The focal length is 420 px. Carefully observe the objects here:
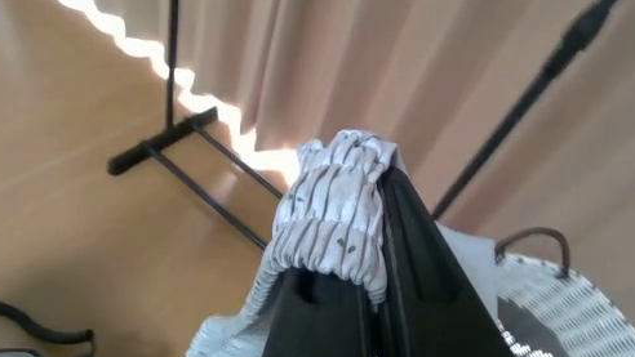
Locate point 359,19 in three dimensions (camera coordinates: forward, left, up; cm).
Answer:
(89.5, -9.0, 33.5)

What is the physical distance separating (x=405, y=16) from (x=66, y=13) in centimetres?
132.5

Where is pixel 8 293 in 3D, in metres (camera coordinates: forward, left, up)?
(0.913, 0.668, -0.249)

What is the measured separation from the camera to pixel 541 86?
55.2 centimetres

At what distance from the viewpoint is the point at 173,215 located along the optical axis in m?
1.128

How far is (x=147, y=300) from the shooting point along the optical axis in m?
0.970

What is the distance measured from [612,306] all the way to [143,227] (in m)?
1.036

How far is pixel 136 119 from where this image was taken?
4.303ft

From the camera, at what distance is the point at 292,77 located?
1.106 m

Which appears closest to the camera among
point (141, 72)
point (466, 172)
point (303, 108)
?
point (466, 172)

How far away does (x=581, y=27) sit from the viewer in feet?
1.610

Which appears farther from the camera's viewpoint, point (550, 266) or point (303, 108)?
point (303, 108)

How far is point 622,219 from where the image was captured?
78.0 centimetres

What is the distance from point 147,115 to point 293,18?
0.612m

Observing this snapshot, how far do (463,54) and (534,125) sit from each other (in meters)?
0.193

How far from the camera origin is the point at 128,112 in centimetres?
132.5

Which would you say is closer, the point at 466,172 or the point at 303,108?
the point at 466,172

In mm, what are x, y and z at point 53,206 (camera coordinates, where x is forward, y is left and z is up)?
(1066, 662, -72)

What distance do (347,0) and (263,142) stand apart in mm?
521

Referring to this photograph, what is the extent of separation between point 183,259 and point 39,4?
117.9 centimetres

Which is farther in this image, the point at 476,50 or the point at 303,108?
the point at 303,108

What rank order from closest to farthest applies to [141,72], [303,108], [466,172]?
1. [466,172]
2. [303,108]
3. [141,72]

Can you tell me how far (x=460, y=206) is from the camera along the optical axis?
3.272ft
